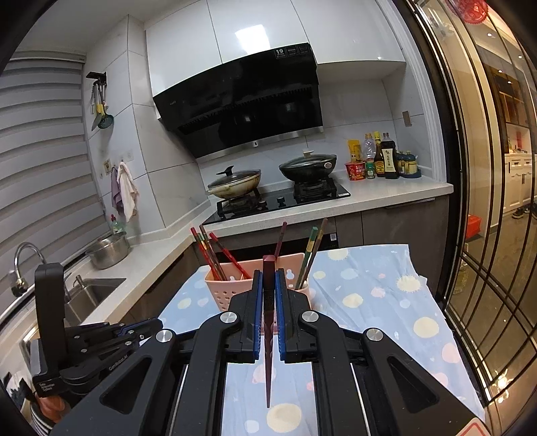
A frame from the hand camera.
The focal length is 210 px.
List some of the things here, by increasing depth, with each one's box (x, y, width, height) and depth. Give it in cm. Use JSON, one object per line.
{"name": "pink plastic basket", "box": [205, 253, 105, 59], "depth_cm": 36.5}
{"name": "stainless steel pot", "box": [86, 232, 44, 37], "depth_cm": 78.3}
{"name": "white towel", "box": [117, 161, 22, 61], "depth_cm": 90.6}
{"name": "dark sauce bottle", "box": [381, 132, 18, 47], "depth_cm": 97.4}
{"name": "black wok with lid", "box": [279, 150, 58, 32], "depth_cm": 97.9}
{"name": "black range hood", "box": [154, 43, 169, 119], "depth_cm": 98.8}
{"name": "stainless steel pot", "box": [207, 165, 54, 34], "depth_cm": 106.9}
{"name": "dark sauce bottle", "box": [374, 131, 11, 46], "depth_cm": 108.9}
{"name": "black gas stove", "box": [203, 177, 147, 48], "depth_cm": 115.7}

